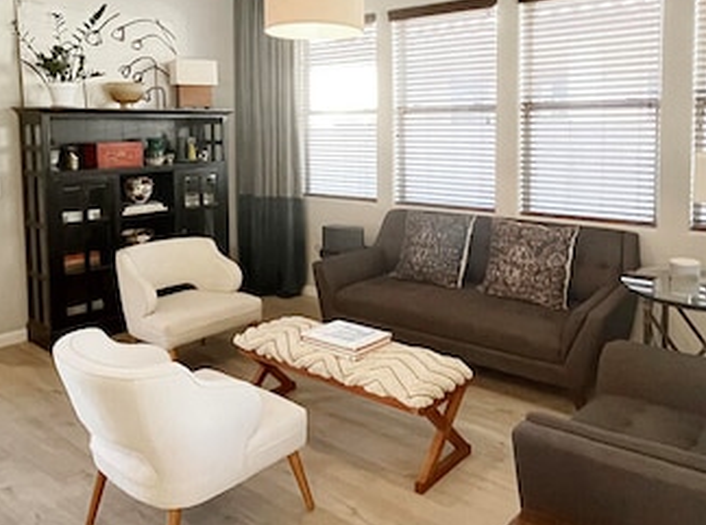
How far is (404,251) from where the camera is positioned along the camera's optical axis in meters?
4.70

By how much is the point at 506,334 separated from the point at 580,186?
121 cm

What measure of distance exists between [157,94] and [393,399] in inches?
147

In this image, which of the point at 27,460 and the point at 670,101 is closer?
the point at 27,460

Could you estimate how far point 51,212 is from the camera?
14.9 ft

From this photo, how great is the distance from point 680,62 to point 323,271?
251 cm

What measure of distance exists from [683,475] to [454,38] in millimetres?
3592

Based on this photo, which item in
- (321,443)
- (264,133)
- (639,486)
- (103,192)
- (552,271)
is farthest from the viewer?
(264,133)

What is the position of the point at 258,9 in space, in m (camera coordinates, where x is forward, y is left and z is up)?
(5.63, 0.82, 2.21)

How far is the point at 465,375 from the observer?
9.76ft

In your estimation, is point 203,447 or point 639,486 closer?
point 639,486

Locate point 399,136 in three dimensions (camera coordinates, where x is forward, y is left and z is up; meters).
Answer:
(5.09, -0.36, 0.99)

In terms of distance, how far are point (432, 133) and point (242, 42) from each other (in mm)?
2081

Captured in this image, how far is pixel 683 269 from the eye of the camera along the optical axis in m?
3.46

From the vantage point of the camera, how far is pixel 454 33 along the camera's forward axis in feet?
15.3

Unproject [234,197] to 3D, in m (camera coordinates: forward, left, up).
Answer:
(6.25, 1.11, 0.63)

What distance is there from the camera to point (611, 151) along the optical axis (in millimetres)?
4065

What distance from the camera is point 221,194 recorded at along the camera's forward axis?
18.3 ft

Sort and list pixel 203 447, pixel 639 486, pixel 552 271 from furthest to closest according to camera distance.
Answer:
pixel 552 271 > pixel 203 447 > pixel 639 486

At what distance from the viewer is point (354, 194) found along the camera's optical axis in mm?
5502

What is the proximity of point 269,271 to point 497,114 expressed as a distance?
2519 millimetres

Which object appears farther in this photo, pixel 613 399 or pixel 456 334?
pixel 456 334

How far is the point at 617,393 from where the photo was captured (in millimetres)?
2768
